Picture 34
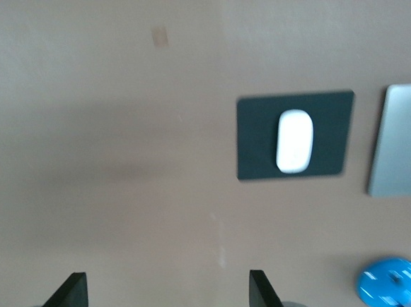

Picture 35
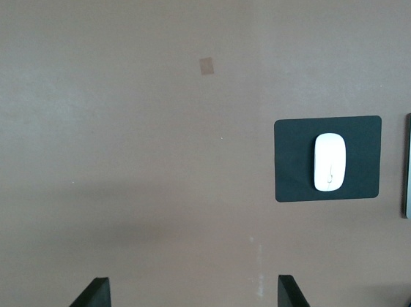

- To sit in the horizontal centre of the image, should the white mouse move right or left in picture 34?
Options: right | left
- left
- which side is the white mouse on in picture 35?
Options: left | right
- right
